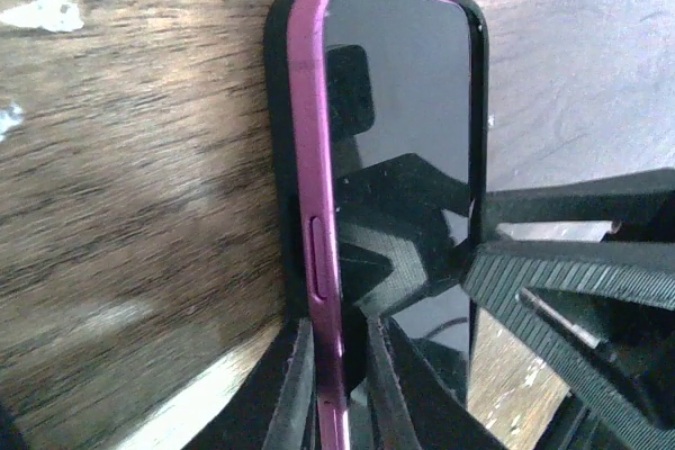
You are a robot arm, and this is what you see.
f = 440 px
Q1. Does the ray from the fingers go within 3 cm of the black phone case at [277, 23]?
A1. No.

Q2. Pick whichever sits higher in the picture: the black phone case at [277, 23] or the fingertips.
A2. The black phone case at [277, 23].

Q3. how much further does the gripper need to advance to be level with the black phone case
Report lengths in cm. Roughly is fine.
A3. Approximately 2 cm.

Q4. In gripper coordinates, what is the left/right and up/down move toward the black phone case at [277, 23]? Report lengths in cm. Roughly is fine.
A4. Left 1 cm and up 6 cm.

